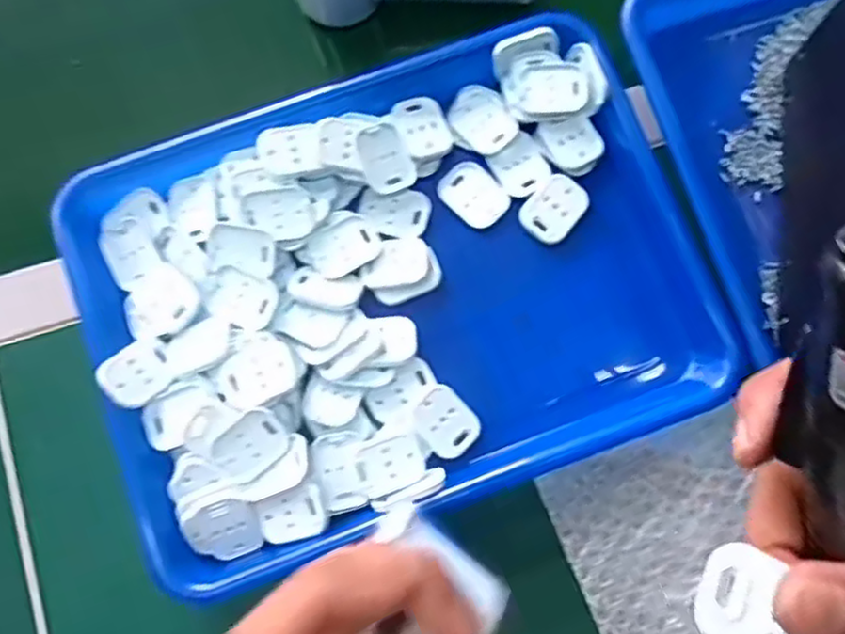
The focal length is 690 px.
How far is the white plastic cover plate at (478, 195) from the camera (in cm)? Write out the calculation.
Edge pixels: (448, 171), (498, 221)
Actual span ≈ 4.2 cm
Apparent span = sqrt((498 - 448)^2 + (221 - 171)^2) = 71 px
Depth = focal length * actual span / apparent span = 690 * 4.2 / 71 = 40.8 cm
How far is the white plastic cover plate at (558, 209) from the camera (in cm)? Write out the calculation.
Edge pixels: (578, 183), (531, 236)
Actual span ≈ 4.2 cm
Apparent span = sqrt((578 - 531)^2 + (236 - 183)^2) = 71 px
Depth = focal length * actual span / apparent span = 690 * 4.2 / 71 = 40.8 cm
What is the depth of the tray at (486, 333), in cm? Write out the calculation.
Edge pixels: (100, 404), (667, 184)
Actual span ≈ 34.4 cm
Apparent span = sqrt((667 - 100)^2 + (404 - 184)^2) = 608 px
Depth = focal length * actual span / apparent span = 690 * 34.4 / 608 = 39.0 cm
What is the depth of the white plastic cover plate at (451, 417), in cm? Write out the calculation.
Edge pixels: (420, 397), (468, 449)
Actual span ≈ 3.9 cm
Apparent span = sqrt((468 - 420)^2 + (449 - 397)^2) = 71 px
Depth = focal length * actual span / apparent span = 690 * 3.9 / 71 = 37.9 cm
